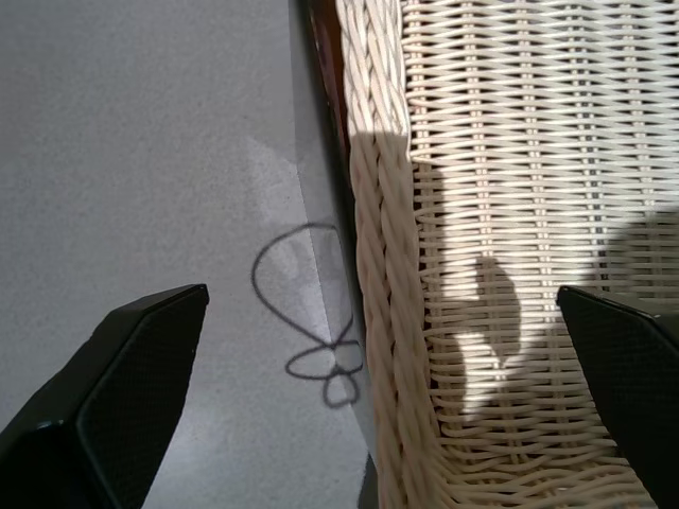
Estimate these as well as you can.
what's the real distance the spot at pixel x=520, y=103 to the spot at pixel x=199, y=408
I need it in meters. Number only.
0.527
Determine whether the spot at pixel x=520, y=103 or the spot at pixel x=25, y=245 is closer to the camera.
spot at pixel x=520, y=103
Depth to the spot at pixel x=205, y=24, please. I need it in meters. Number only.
0.545
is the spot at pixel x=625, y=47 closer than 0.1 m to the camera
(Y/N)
N
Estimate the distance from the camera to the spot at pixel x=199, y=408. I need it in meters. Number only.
0.549
